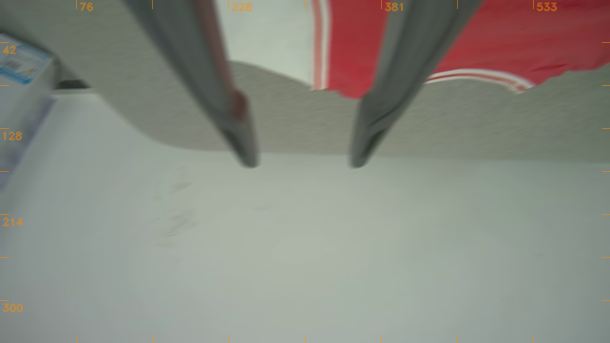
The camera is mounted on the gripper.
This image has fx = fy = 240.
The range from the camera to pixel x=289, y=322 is 46.9 centimetres.
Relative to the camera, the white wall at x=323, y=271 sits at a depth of 50.7 centimetres.
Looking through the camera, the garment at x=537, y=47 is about 20.2 centimetres away.
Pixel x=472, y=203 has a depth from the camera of 55.9 centimetres.
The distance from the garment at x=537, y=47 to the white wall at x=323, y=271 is 48.3 centimetres.
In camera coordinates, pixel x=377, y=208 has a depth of 56.0 centimetres.
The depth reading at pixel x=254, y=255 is 52.3 centimetres.
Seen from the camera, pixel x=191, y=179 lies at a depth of 60.0 centimetres.
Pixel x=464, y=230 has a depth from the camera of 53.4 centimetres.
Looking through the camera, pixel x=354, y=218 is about 55.1 centimetres away.
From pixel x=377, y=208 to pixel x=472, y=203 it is 23.6 centimetres.
